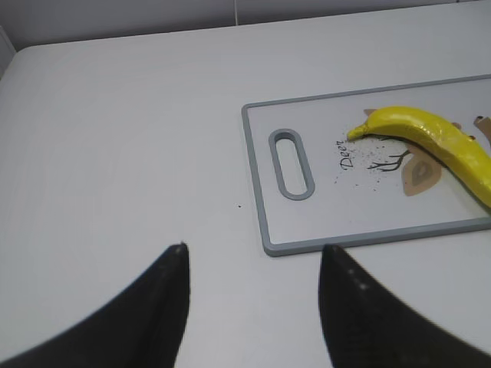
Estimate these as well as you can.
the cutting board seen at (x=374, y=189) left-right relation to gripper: Right.
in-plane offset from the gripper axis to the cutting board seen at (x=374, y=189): 5.2in right, 3.4in down.
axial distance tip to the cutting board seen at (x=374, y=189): 10.9in.
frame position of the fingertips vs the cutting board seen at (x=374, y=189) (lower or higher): Lower.
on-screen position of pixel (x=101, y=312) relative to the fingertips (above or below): Below.
